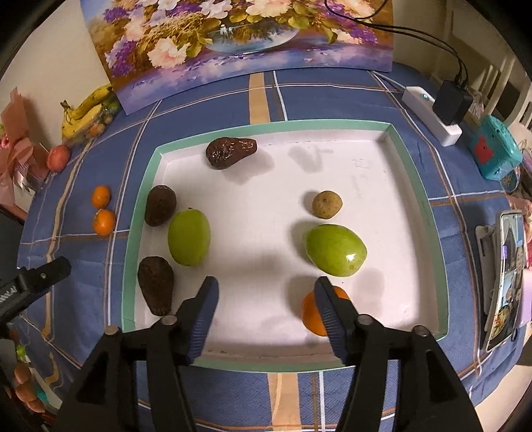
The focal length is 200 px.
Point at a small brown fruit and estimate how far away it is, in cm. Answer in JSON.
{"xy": [328, 203], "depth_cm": 16.7}
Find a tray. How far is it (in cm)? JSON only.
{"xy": [255, 204], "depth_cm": 20.0}
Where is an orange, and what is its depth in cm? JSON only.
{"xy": [104, 221], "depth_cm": 20.3}
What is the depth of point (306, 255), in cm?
17.6
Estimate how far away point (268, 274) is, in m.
0.174
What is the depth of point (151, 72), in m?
0.270
